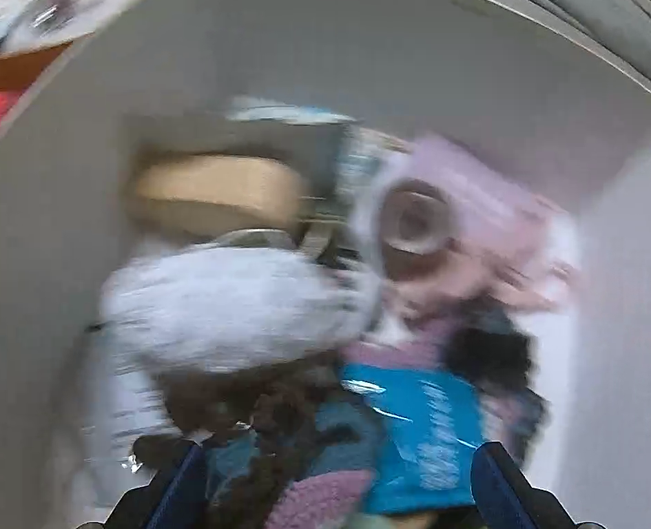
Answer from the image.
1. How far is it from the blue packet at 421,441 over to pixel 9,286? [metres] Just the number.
0.165
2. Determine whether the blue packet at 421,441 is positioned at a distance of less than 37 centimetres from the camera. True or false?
true
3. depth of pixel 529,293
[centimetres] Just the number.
22.3
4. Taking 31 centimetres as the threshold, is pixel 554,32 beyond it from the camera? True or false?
false
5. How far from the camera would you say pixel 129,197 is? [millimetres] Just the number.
189
